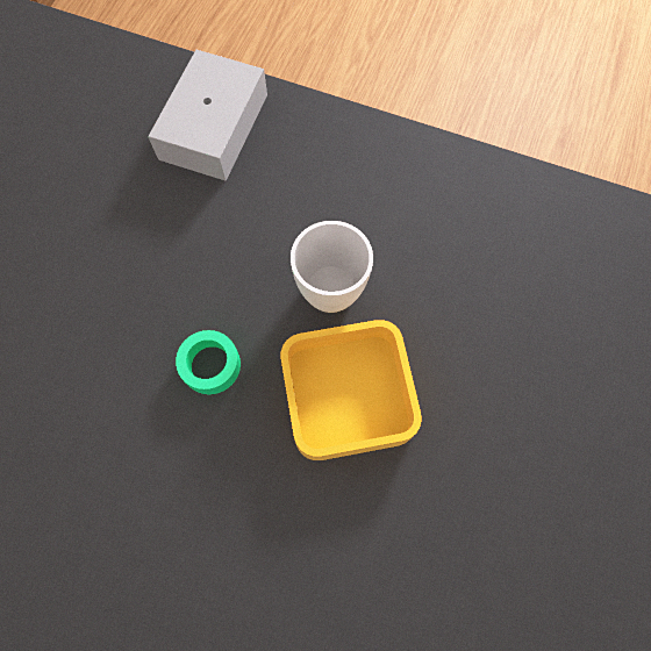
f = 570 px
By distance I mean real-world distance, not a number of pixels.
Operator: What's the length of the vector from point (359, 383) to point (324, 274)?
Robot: around 97mm
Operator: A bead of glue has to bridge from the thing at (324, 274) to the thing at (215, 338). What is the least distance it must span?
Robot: around 67mm
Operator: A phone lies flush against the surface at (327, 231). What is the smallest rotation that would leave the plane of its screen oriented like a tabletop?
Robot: around 87 deg
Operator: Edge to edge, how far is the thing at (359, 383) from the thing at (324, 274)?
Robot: around 15mm
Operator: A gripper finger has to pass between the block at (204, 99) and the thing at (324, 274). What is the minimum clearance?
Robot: around 116mm
